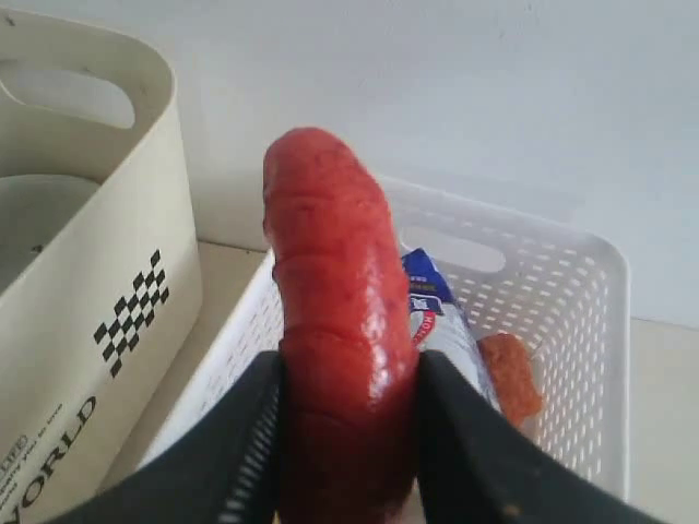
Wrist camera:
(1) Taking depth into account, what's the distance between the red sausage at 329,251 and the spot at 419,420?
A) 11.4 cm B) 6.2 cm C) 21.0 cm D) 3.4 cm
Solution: D
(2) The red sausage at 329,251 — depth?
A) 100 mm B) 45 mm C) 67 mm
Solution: A
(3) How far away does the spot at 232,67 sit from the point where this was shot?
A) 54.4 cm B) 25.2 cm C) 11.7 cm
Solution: B
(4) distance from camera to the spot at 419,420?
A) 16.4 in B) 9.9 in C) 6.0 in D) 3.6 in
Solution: D
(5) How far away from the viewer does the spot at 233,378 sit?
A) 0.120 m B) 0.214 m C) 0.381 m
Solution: B
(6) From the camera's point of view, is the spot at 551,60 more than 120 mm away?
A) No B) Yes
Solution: B
